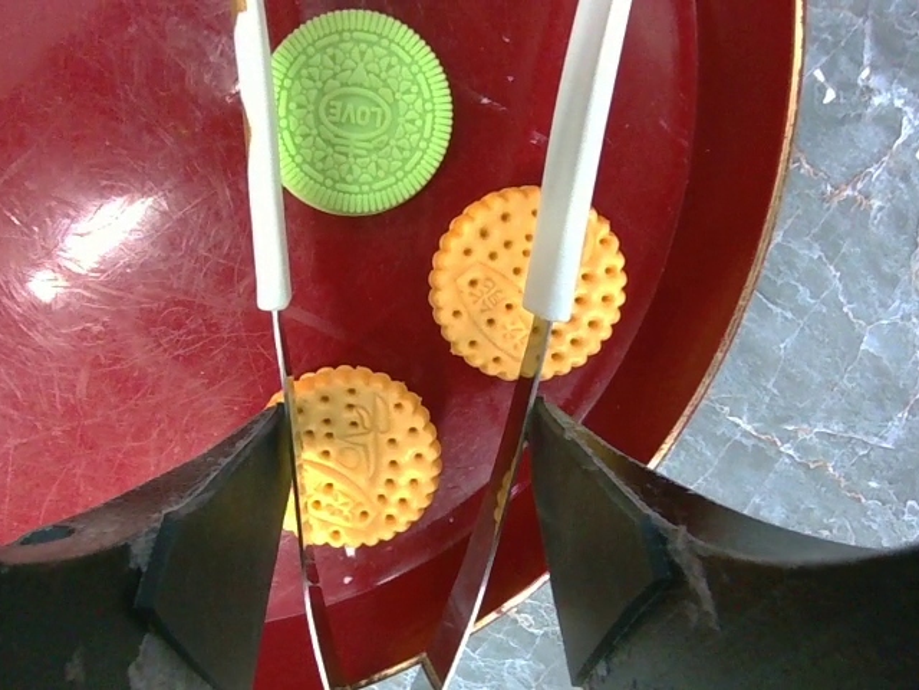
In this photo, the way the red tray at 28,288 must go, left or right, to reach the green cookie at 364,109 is right.
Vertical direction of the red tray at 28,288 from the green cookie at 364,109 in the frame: down
